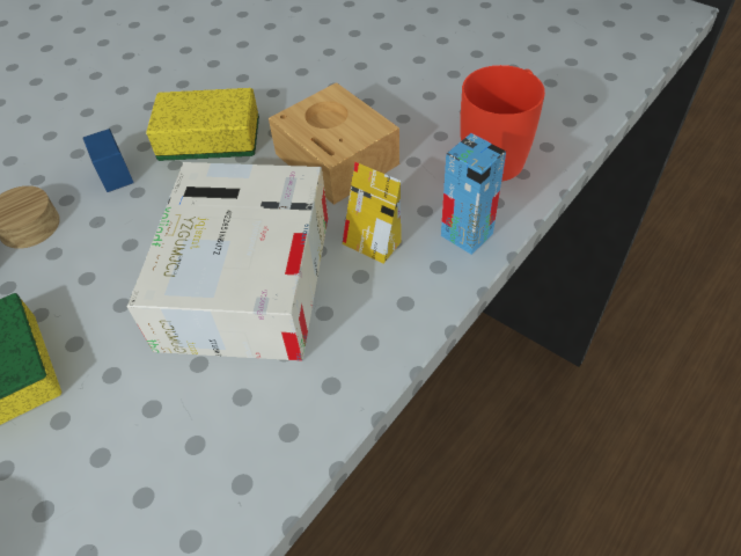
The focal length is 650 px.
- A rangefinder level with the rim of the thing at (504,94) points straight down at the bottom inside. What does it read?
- 0.08 m
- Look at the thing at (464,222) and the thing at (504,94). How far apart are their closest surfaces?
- 0.05 m
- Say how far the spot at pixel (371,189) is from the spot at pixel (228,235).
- 0.12 m
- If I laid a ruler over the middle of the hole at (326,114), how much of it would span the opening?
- 0.04 m
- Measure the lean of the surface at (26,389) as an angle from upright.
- 2 deg
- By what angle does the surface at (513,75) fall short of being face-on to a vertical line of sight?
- 89 deg
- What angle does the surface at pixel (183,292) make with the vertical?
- 90 deg
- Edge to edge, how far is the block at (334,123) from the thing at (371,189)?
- 0.03 m
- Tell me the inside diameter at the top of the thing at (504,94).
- 0.07 m
